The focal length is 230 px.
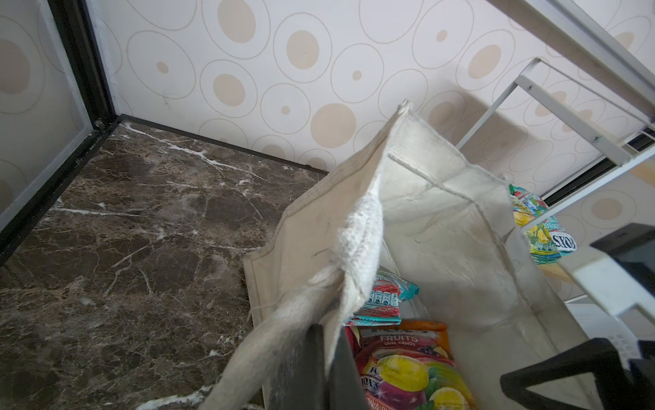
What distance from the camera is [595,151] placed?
0.645 meters

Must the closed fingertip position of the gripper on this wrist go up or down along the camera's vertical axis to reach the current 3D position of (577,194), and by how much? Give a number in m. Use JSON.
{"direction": "up", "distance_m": 0.063}

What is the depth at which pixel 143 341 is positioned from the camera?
0.844 feet

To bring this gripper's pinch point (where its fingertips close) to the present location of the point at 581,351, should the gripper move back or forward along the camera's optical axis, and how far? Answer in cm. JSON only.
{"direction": "forward", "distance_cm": 7.9}

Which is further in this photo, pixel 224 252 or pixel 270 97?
pixel 270 97

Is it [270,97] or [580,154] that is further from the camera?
[580,154]

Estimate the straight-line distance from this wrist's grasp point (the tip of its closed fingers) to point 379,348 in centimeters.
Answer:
20.8

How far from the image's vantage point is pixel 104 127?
436 mm

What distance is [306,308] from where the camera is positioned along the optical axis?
8.0 cm

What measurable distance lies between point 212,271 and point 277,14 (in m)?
0.389

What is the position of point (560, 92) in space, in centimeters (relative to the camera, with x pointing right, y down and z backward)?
(52.6, -23.5, -50.8)

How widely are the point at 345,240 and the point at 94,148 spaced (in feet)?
1.675

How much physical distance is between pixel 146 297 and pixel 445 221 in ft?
1.212

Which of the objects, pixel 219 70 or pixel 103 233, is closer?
pixel 103 233

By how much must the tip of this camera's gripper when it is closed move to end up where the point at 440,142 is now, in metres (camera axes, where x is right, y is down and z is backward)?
(0.085, -0.093, -0.070)

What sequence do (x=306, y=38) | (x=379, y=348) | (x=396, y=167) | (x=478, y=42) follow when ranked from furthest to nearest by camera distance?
(x=478, y=42) > (x=306, y=38) > (x=379, y=348) > (x=396, y=167)

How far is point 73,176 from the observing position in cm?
33.2

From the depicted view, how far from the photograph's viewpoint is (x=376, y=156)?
0.399ft

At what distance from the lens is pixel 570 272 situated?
0.147m

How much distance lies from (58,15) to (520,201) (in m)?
0.792

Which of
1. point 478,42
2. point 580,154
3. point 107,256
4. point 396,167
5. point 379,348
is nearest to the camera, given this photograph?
point 396,167

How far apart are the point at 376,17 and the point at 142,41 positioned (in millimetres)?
391

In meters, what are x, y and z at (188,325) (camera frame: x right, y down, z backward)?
(-0.168, 0.137, -0.282)

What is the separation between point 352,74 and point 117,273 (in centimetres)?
47.5

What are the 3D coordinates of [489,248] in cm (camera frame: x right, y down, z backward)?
(17.5, 4.3, -24.2)

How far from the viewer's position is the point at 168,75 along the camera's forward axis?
416mm

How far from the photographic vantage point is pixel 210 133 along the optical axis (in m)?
0.503
